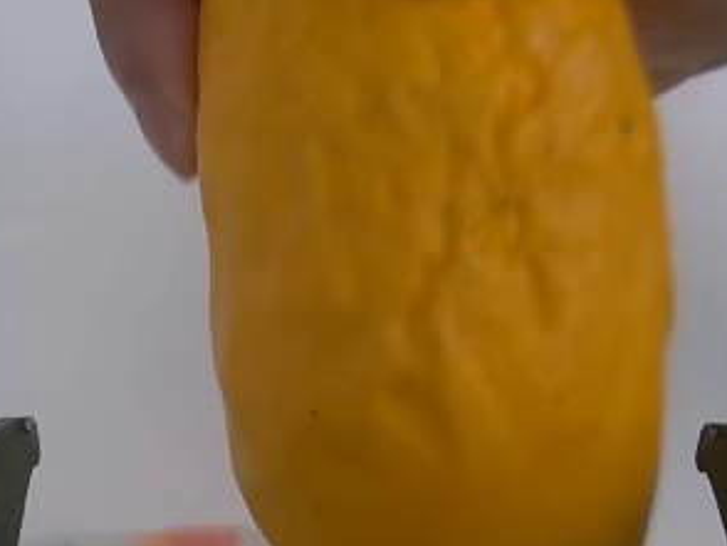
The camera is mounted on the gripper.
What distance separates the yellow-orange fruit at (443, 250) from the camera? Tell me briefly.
About 3.3 inches.
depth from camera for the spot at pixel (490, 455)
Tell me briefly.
Close to 3.3 inches.
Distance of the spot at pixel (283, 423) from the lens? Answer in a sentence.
It's 3.5 inches away.
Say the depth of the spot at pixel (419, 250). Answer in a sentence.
It's roughly 3.3 inches from the lens.
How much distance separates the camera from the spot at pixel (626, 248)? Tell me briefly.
Roughly 3.5 inches.
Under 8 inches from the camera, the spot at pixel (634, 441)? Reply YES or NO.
YES.
